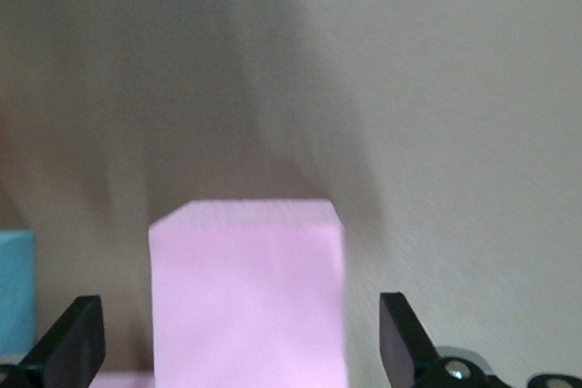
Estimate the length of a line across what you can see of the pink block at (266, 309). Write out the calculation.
Physical size ~ 5.8 cm
Opposite edges: (153, 314), (342, 307)
Size in the image = sqrt((342 - 153)**2 + (314 - 307)**2) = 189 px
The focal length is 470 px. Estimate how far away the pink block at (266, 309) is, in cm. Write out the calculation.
Distance from the camera = focal length * physical size / size in the image = 470 * 5.8 / 189 = 14.4 cm
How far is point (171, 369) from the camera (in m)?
0.14
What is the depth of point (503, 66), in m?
0.20
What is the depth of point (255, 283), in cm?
14.2
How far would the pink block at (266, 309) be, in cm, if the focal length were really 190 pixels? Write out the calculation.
Distance from the camera = focal length * physical size / size in the image = 190 * 5.8 / 189 = 5.8 cm
